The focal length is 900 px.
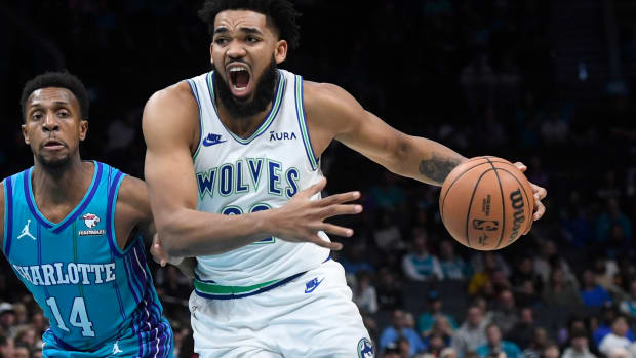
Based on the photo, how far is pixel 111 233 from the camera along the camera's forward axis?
414 cm

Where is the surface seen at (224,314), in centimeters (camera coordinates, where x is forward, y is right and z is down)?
(409, -43, 62)

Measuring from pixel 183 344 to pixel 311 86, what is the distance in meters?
5.24

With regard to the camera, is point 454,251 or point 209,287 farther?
point 454,251

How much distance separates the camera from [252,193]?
396cm

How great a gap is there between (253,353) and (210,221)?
0.75 m

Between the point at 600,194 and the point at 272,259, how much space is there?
34.7 ft

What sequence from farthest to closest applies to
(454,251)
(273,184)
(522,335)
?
1. (454,251)
2. (522,335)
3. (273,184)

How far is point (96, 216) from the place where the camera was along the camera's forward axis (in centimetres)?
415

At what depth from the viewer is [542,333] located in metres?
10.2

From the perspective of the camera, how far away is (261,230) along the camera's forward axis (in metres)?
3.38

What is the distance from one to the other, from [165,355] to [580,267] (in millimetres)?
9782

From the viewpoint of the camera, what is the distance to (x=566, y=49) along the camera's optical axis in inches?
677

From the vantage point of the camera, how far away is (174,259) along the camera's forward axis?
3957 millimetres

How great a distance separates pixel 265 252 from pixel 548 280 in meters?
8.69

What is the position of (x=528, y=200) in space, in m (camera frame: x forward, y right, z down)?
(4.15, 0.98, 0.10)

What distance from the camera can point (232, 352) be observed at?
156 inches

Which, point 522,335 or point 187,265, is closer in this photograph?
point 187,265

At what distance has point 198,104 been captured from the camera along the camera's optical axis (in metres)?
4.03

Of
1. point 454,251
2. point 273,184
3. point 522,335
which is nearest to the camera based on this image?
point 273,184

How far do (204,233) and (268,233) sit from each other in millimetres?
270

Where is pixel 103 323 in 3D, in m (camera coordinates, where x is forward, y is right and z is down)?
(4.16, -1.00, 0.67)

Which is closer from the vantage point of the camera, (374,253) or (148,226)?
(148,226)
